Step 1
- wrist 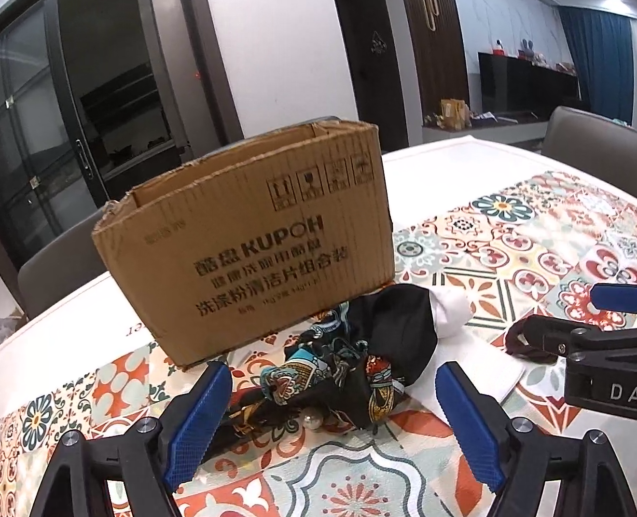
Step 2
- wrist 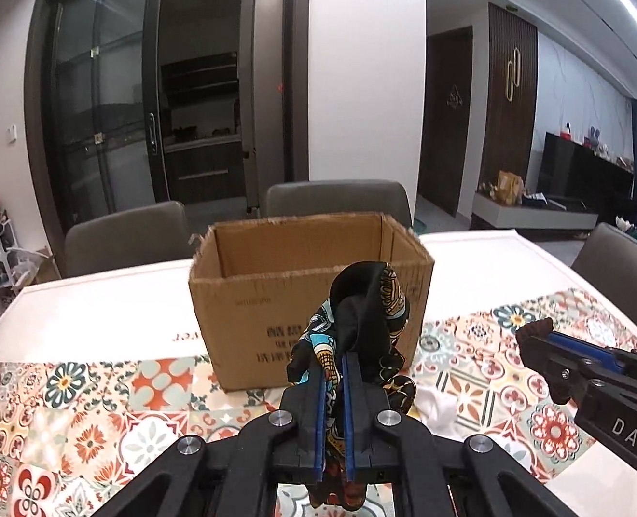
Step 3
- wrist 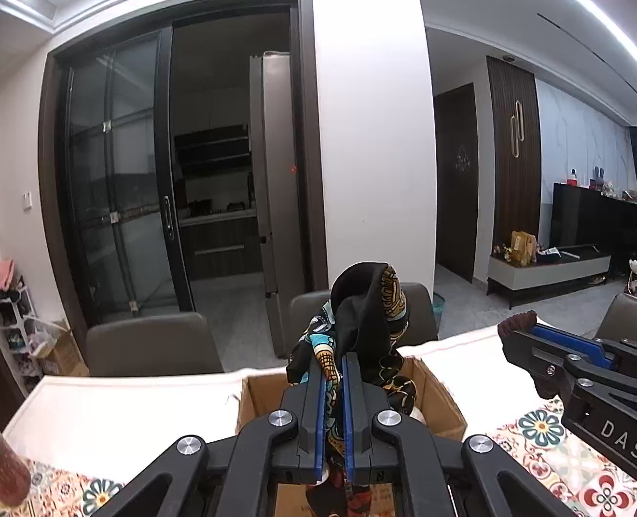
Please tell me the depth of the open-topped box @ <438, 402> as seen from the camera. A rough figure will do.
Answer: Looks like 12 inches.
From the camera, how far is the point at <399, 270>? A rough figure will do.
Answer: It's roughly 59 inches from the lens.
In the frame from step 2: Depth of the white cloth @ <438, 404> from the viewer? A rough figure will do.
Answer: About 10 inches from the camera.
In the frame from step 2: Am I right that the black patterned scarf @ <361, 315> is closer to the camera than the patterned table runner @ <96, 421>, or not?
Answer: yes
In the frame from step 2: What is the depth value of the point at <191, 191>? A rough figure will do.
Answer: Somewhere near 123 inches.
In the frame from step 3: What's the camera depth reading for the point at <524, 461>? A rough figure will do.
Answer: It's about 11 inches away.
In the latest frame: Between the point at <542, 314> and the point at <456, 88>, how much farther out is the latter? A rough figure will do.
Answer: by 22 inches
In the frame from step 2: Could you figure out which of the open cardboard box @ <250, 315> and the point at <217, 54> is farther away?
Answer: The more distant is the point at <217, 54>.
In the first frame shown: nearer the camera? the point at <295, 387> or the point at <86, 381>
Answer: Looks like the point at <295, 387>.
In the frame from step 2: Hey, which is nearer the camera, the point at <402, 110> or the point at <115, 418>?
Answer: The point at <115, 418>, by the look of it.
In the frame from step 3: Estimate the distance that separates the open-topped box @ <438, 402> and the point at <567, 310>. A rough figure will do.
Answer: I'd say 106 inches.
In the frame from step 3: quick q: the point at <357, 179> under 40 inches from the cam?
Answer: no
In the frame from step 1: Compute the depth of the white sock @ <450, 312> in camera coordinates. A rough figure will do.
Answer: Depth: 8 inches.
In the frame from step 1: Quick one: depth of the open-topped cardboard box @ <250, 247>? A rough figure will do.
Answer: I'd estimate 9 inches.
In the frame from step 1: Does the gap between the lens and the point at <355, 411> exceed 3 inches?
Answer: yes
